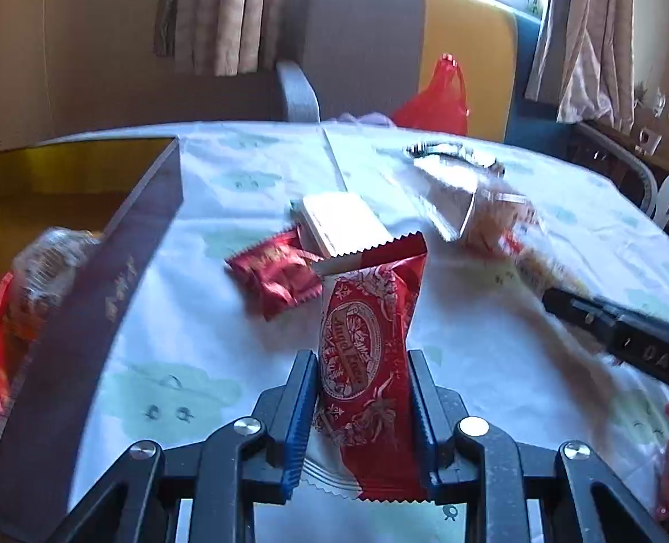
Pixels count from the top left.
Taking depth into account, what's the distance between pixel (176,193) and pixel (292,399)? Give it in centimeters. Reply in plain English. The Euclidean distance from pixel (176,193) to pixel (292,399) measures 21.4cm.
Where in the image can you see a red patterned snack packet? (366,352)
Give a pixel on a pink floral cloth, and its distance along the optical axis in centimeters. I can't find the pink floral cloth in this picture.
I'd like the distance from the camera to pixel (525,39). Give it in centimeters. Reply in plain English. Pixel (525,39) sits 93.1cm from the camera.
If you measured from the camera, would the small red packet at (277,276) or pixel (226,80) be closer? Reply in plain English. For the small red packet at (277,276) versus pixel (226,80), closer to the camera is the small red packet at (277,276).
